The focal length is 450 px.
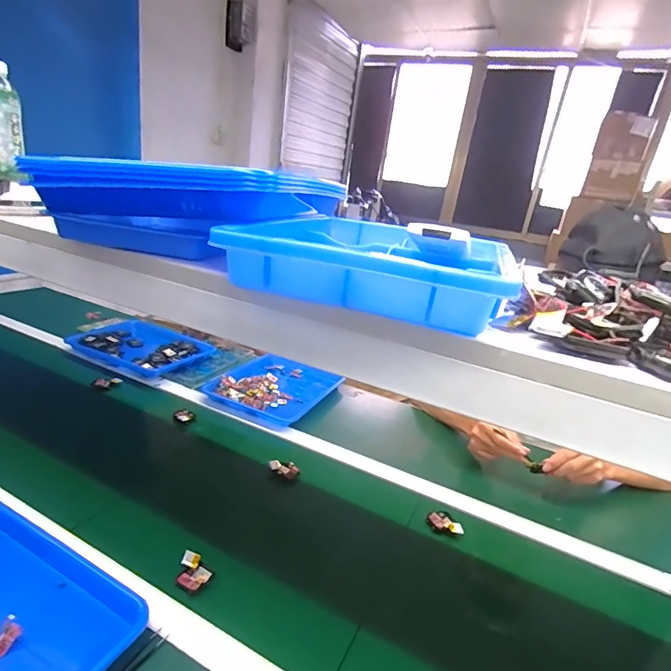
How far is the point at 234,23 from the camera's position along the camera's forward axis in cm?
239.4

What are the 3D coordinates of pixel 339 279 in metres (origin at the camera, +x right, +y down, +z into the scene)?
(0.003, -0.038, 0.315)

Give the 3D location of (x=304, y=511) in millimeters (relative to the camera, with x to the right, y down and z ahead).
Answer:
(-56, 316, 780)

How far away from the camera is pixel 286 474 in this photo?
77.2 cm

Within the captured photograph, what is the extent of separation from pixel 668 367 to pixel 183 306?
34.3cm

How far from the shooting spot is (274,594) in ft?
1.785

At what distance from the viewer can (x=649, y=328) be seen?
1.006 feet

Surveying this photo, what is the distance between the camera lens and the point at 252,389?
1003mm

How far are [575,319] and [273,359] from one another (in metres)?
0.942

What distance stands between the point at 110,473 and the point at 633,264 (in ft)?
3.468

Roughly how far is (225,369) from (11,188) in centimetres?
62.3

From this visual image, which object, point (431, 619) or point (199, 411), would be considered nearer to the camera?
point (199, 411)

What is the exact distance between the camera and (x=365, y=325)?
325 millimetres

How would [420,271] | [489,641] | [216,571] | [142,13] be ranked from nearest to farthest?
[420,271] → [216,571] → [489,641] → [142,13]

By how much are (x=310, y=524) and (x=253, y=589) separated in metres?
0.237

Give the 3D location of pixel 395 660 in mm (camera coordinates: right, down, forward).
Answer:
(70, 382, 510)

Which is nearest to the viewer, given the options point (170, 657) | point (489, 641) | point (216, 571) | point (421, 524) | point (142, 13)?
point (170, 657)

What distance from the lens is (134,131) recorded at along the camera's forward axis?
2.104m

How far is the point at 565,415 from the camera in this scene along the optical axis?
292 mm

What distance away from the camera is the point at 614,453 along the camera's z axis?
0.284m

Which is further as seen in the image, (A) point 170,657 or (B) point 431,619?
(B) point 431,619

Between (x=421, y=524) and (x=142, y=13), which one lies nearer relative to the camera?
(x=421, y=524)

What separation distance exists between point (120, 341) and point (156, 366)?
0.169 meters
